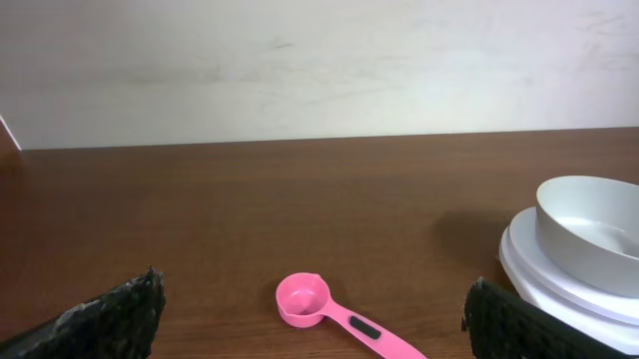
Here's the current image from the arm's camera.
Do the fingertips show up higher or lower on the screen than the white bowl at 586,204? lower
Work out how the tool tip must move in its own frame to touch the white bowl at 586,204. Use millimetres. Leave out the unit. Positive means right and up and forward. 260, -87, 200
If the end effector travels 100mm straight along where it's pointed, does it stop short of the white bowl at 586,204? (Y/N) Y
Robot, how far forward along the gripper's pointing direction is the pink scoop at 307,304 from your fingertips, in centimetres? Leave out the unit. 14.2
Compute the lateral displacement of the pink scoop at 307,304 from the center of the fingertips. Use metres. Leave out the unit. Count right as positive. -0.011
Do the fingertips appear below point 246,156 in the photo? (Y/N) Y
